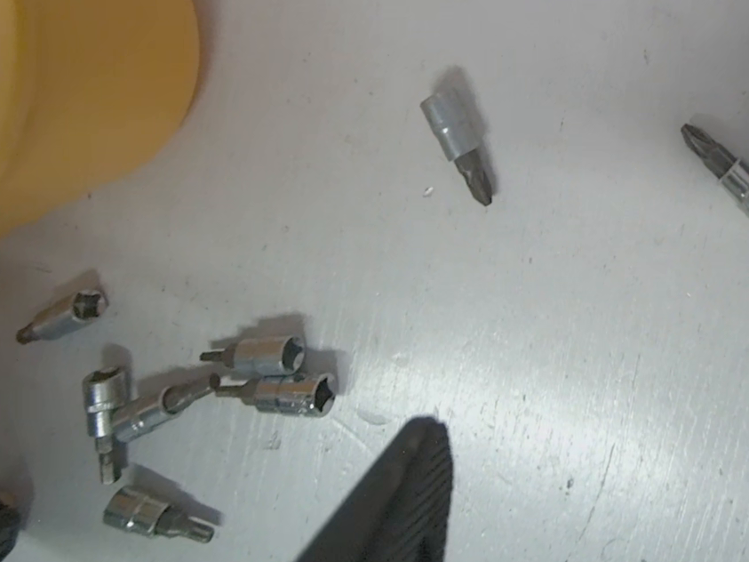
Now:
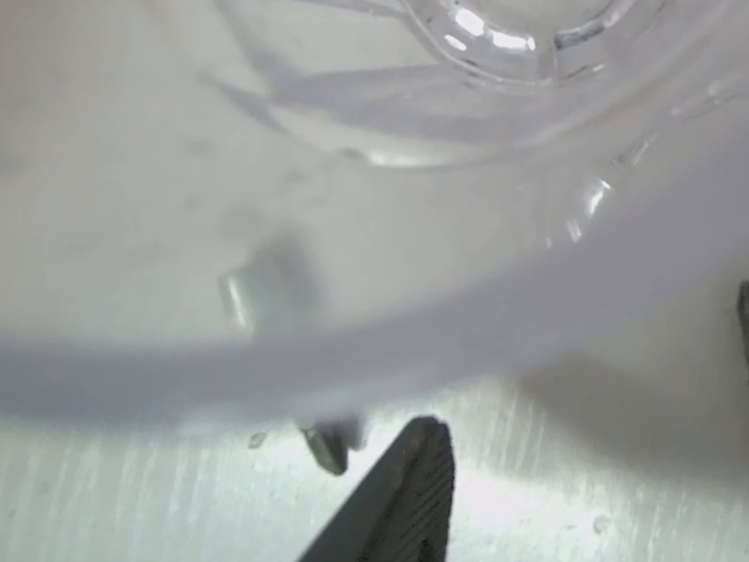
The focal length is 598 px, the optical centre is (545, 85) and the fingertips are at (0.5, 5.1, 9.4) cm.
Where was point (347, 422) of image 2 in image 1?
[491, 177]
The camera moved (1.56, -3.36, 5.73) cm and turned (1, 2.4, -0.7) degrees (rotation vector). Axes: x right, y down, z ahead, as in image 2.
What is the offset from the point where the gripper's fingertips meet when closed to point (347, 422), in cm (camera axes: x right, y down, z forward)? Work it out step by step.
Same point in image 1: (491, 177)
Lens distortion: small
With the camera's turn undone = (491, 177) rotated by (-1, -2.4, 0.7) degrees = (464, 187)
Disparity in y = 187 − 422 = -235 px
Pixels from centre = 187 − 85 = 102 px
Depth = (focal length × move down − pixels from centre × move ahead) ÷ disparity = (598 × (-3.36) − 102 × 5.73) ÷ (-235) = (-2009.28 − 584.46) ÷ (-235) = -2593.74 ÷ (-235) = 11.0 cm
Right of the camera ≈ -3.7 cm
Down from the camera ≈ 5.8 cm
From the fingertips = (right, down, depth) − fingertips = (-3.7, 5.8, 11.0) − (0.5, 5.1, 9.4) = (-4.2, 0.7, 1.6) cm
Between the fingers? maybe
